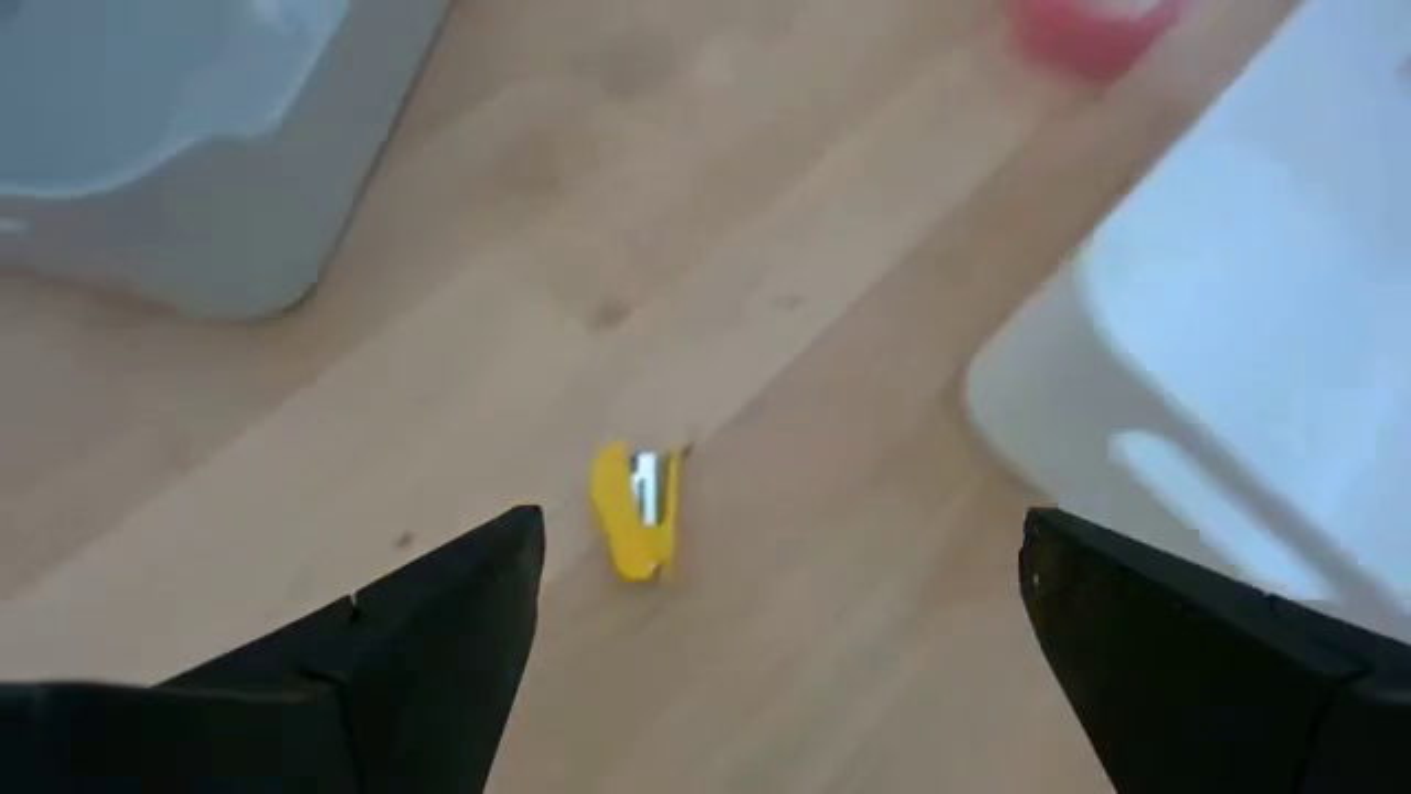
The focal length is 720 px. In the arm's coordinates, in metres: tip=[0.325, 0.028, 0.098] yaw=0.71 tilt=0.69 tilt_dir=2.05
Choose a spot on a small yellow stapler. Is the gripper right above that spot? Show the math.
Small yellow stapler: at (636, 512)
Spot straight below the gripper: (681, 581)
Offset right in the picture ≈ -0.015 m
Offset up in the picture ≈ 0.018 m
Picture right, in the arm's axes = (cos(yaw), sin(yaw)) = (cos(0.71), sin(0.71)) = (0.758, 0.652)
Picture up, in the arm's axes = (-sin(yaw), cos(yaw)) = (-0.652, 0.758)
Move = offset right · picture right + offset up · picture up = -0.015 · (0.758, 0.652) + 0.018 · (-0.652, 0.758) = (-0.023, 0.004) m
New position = tip + move = (0.325, 0.028) + (-0.023, 0.004) = (0.302, 0.032) m
Length of the move = √((-0.023)² + 0.004²) = 0.023 m
Lined up (within 0.02 m)? 0.023 ≥ 0.02, so no
